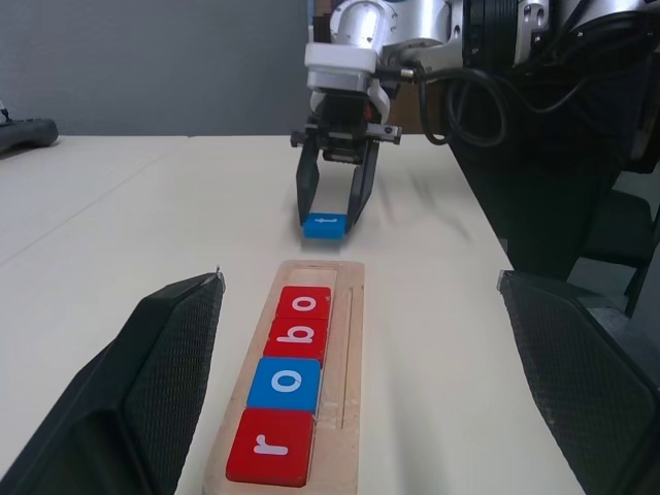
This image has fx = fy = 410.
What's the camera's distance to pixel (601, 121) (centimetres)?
Approximately 76.2 cm.

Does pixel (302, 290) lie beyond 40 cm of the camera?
No.

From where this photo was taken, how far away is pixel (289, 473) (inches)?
Approximately 5.6 in.

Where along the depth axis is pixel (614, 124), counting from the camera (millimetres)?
Approximately 773 mm.

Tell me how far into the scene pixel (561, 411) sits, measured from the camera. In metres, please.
Approximately 0.078 m.

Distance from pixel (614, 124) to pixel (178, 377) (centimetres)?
Approximately 91.4 cm.

